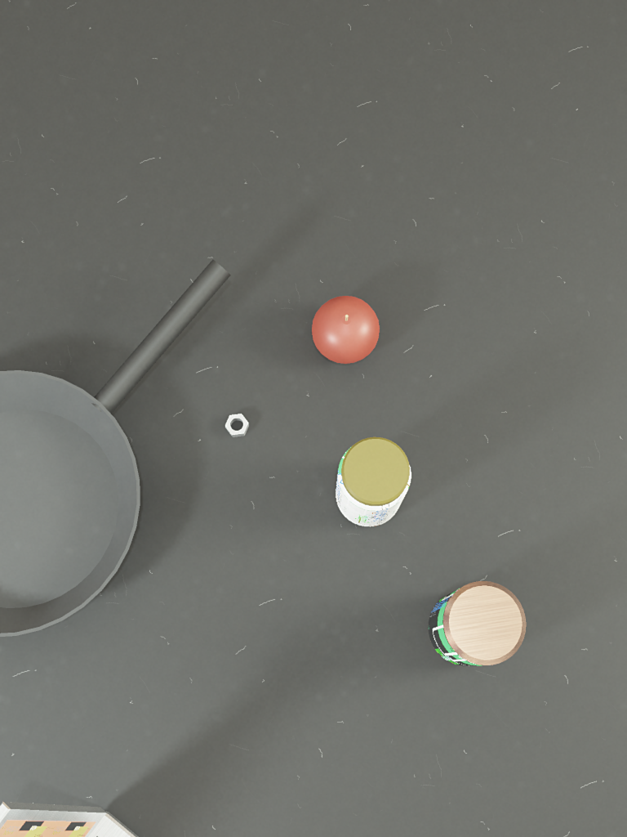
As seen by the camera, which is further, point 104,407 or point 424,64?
point 424,64

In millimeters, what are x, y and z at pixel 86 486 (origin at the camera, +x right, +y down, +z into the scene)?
(-212, 64, 970)

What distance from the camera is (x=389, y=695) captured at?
92.9 cm

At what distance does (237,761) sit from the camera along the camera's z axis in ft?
3.005

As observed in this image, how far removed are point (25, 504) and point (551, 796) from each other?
0.541 meters

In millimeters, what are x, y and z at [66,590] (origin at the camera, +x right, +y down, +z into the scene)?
(-225, 157, 947)

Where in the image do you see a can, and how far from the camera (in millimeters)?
(478, 624), 823 millimeters

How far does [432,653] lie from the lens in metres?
0.937

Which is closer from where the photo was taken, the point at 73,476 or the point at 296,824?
the point at 296,824

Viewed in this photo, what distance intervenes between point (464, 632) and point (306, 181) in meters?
0.482

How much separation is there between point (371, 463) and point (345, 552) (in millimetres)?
140

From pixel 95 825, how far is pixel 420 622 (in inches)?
13.10

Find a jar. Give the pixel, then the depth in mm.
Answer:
(372, 481), 848 mm

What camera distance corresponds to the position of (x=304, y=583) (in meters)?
0.952

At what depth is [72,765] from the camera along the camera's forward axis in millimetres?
915

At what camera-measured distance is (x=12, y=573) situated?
951mm

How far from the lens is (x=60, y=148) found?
1.055 meters

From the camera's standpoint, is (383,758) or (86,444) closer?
(383,758)

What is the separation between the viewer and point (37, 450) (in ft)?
3.207
